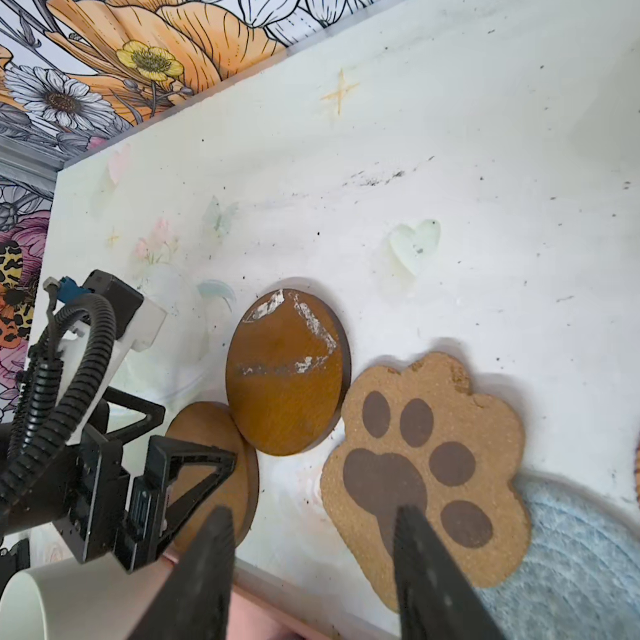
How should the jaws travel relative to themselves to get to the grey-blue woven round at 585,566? 11.8 cm to the right, 9.5 cm down, 4.9 cm forward
